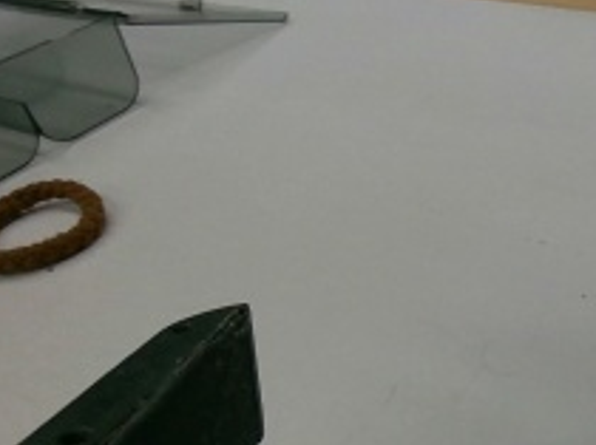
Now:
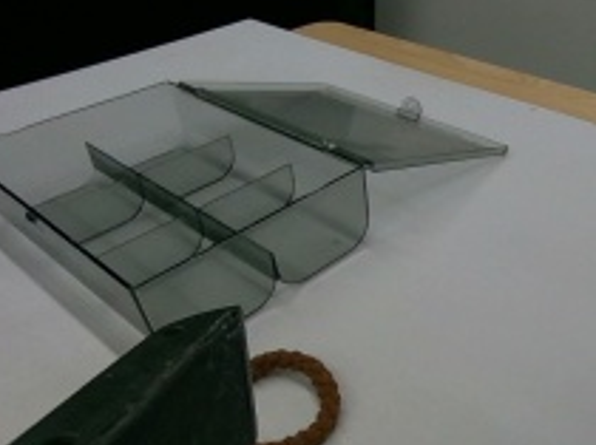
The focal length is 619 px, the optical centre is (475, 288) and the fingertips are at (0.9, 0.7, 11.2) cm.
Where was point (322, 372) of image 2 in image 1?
[82, 190]
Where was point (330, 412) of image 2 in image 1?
[94, 218]
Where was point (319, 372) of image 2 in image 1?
[79, 190]
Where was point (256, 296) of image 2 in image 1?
[20, 156]
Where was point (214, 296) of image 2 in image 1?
out of view
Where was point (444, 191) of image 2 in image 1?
[224, 56]
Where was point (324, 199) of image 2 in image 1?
[79, 61]
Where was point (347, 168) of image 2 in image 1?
[95, 21]
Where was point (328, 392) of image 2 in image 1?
[90, 203]
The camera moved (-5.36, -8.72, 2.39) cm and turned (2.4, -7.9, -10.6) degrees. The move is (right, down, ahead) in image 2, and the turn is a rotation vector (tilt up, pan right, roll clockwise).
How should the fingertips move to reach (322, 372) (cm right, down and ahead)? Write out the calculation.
Match in image 1: (82, 190)
Lens distortion: small
Corrected for the turn = (82, 190) rotated by (-2.4, 7.9, 10.6) degrees = (215, 165)
Shift in y = 165 - 372 = -207 px
Pixels from centre = 165 - 288 = -123 px
Depth = (focal length * move down - pixels from centre * move ahead) / shift = (619 * (-8.72) - (-123) * 2.39) / (-207) = (-5397.68 - (-293.97)) / (-207) = -5103.71 / (-207) = 24.7 cm
Right of the camera = (x - centre x) * depth / focal length = (322 - 475) * 24.7 / 619 = -6.1 cm
Down from the camera = (y - centre y) * depth / focal length = (372 - 288) * 24.7 / 619 = 3.4 cm
From the fingertips = (right, down, depth) - fingertips = (-6.1, 3.4, 24.7) - (0.9, 0.7, 11.2) = (-7.0, 2.7, 13.5) cm
Between the fingers? no
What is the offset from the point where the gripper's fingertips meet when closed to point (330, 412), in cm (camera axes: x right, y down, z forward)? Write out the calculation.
Match in image 1: (94, 218)
Lens distortion: small
Corrected for the turn = (94, 218) rotated by (-2.4, 7.9, 10.6) degrees = (220, 192)
Shift in y = 192 - 412 = -220 px
Pixels from centre = 192 - 288 = -96 px
Depth = (focal length * move down - pixels from centre * move ahead) / shift = (619 * (-8.72) - (-96) * 2.39) / (-220) = (-5397.68 - (-229.44)) / (-220) = -5168.24 / (-220) = 23.5 cm
Right of the camera = (x - centre x) * depth / focal length = (330 - 475) * 23.5 / 619 = -5.5 cm
Down from the camera = (y - centre y) * depth / focal length = (412 - 288) * 23.5 / 619 = 4.7 cm
From the fingertips = (right, down, depth) - fingertips = (-5.5, 4.7, 23.5) - (0.9, 0.7, 11.2) = (-6.4, 4.0, 12.3) cm
Between the fingers? no
